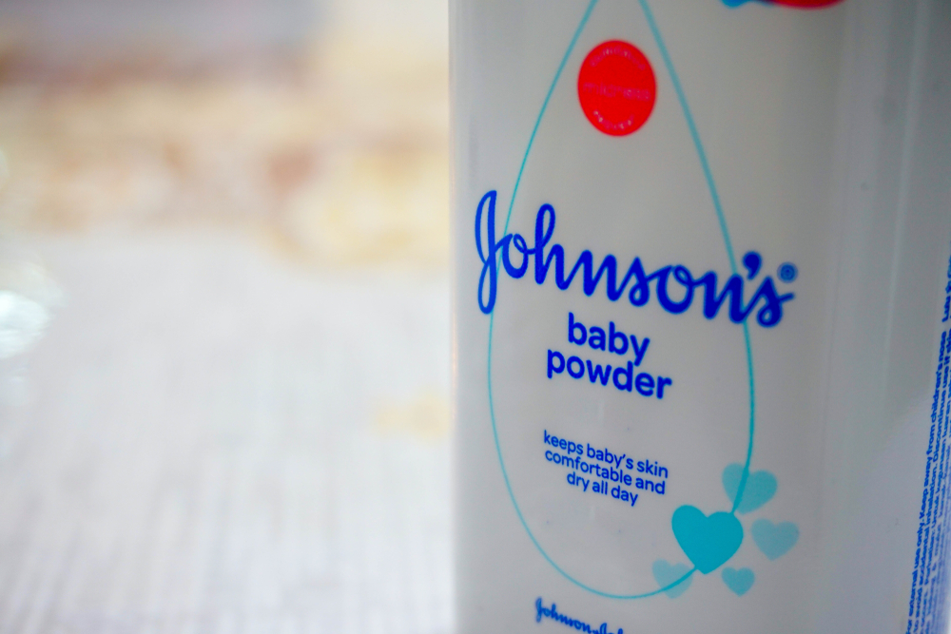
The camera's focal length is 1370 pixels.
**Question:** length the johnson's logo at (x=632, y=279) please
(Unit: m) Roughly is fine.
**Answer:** 0.05

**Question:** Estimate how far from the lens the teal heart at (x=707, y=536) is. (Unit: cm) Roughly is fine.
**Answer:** 20

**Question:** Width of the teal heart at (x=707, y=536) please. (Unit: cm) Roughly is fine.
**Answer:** 1

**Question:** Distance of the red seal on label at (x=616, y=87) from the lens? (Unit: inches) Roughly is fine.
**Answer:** 8

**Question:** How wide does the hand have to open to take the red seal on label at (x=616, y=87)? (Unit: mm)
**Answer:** 13

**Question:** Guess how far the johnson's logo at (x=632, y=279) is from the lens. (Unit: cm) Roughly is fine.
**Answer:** 20

